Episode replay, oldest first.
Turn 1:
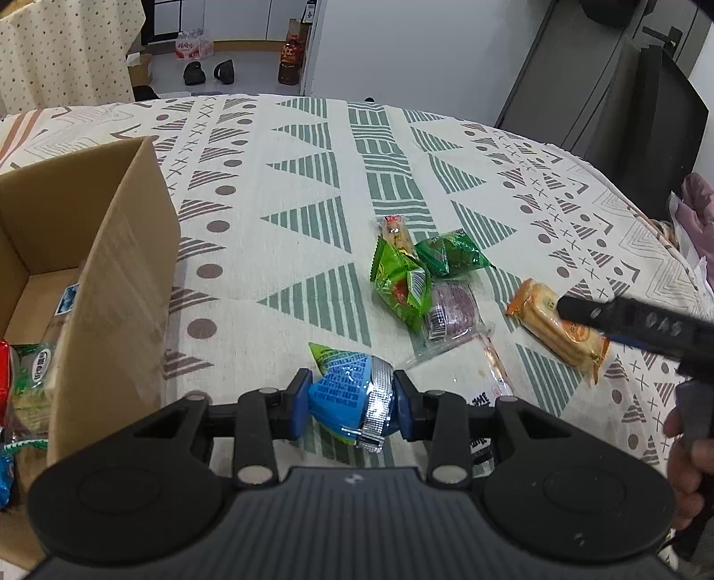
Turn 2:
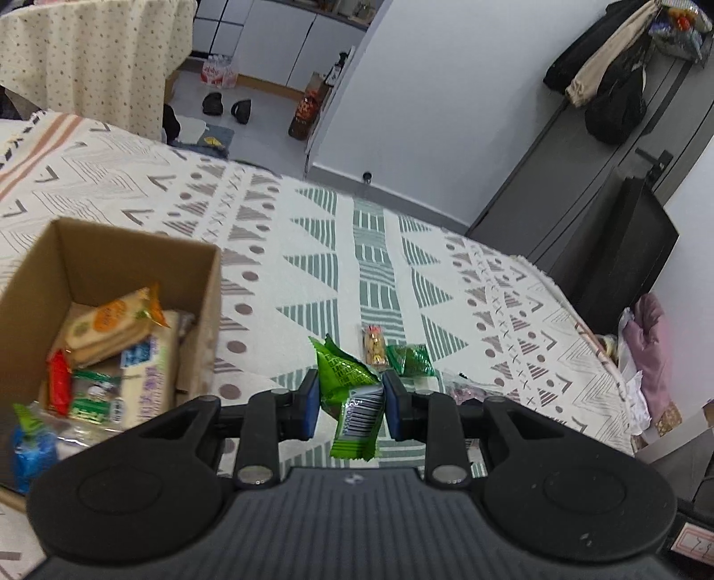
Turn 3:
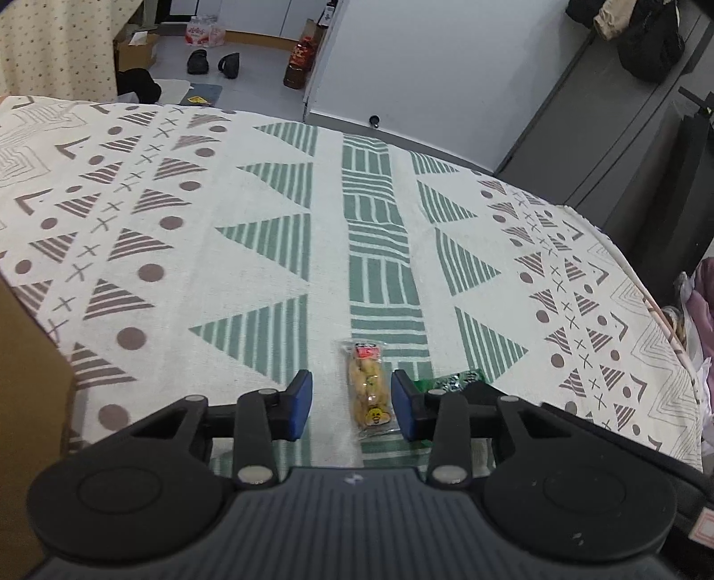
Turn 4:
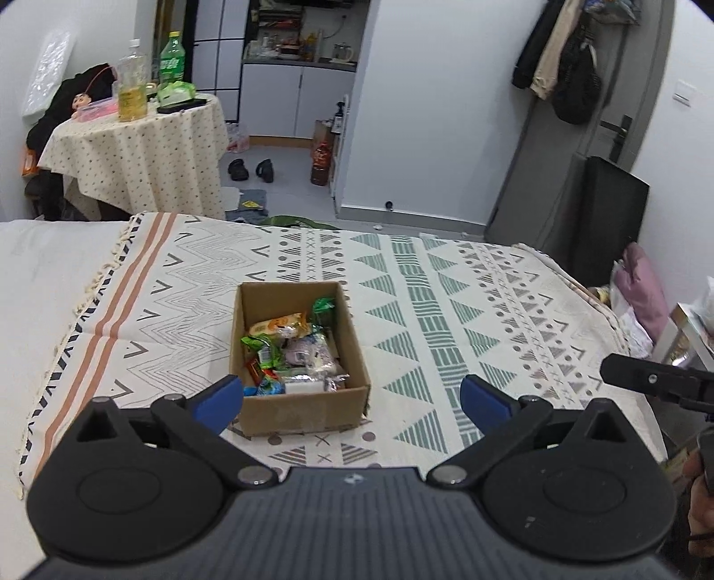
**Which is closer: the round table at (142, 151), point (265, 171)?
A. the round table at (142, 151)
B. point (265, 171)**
A

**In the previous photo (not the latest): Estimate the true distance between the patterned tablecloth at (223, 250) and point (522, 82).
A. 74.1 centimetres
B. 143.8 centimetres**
B

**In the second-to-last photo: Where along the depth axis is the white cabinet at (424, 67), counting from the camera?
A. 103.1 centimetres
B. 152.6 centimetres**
A

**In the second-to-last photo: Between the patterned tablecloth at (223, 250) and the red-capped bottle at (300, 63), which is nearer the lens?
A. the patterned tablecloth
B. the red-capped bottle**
A

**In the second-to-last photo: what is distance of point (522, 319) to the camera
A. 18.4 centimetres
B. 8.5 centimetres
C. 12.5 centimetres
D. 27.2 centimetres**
D

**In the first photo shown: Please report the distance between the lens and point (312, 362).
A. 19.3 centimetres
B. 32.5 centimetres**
A

